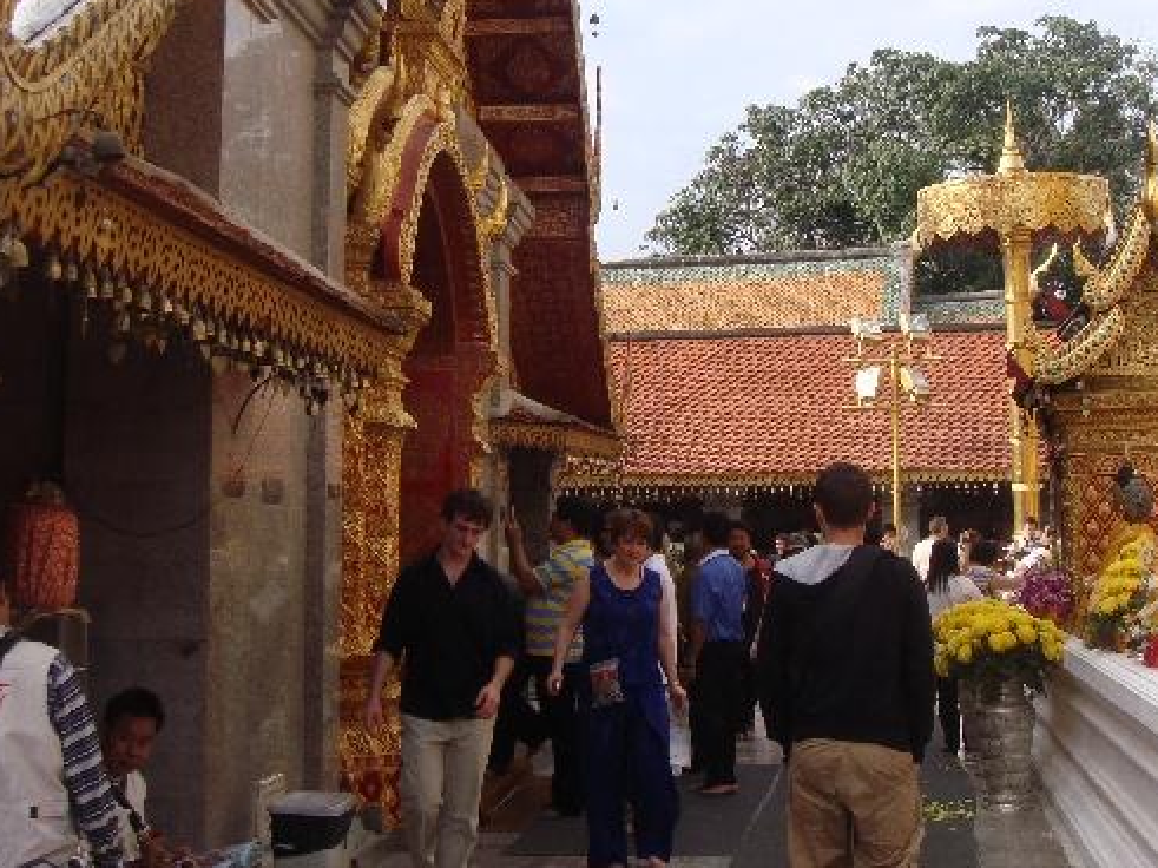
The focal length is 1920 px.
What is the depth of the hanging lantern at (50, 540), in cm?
513.7
